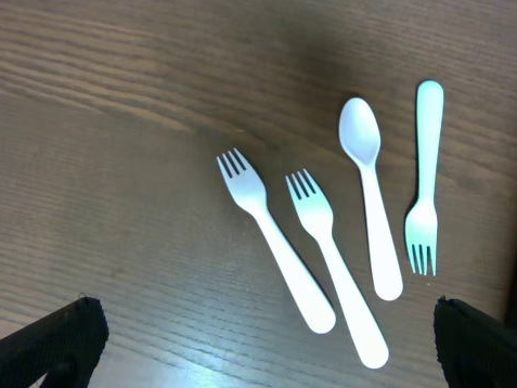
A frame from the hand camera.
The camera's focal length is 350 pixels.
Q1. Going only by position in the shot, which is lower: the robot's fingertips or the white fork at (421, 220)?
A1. the robot's fingertips

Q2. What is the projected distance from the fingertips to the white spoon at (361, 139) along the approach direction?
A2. 0.211 meters

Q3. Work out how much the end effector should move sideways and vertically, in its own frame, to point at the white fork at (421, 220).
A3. right 0.124 meters / down 0.070 meters

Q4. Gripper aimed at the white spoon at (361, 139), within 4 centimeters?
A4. no

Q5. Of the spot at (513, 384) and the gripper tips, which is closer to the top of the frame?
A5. the gripper tips

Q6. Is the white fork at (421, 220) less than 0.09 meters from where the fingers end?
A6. no

